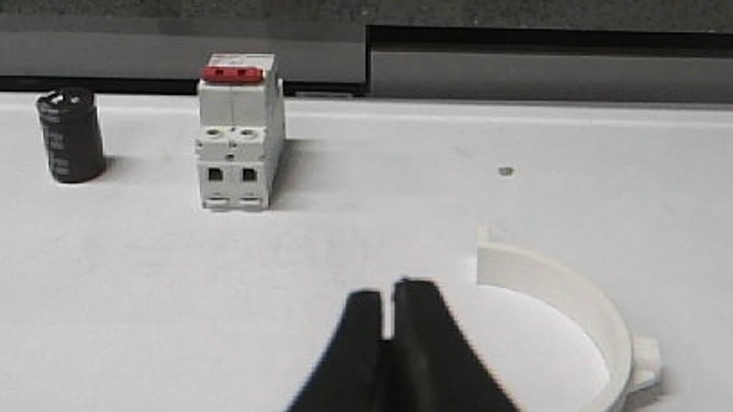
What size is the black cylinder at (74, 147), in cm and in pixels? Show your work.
Actual span ≈ 5.2 cm
Edges: (62, 88), (81, 180)
Apparent span = √((81 − 62)² + (180 − 88)²) = 94 px
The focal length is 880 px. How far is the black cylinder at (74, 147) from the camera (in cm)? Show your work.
Distance from the camera = focal length × actual span / apparent span = 880 × 5.2 / 94 = 48.7 cm
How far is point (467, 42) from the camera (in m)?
0.578
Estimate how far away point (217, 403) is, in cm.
35.1
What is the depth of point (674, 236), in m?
0.454
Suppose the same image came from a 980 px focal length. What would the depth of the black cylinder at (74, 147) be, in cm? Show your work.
Distance from the camera = focal length × actual span / apparent span = 980 × 5.2 / 94 = 54.2 cm
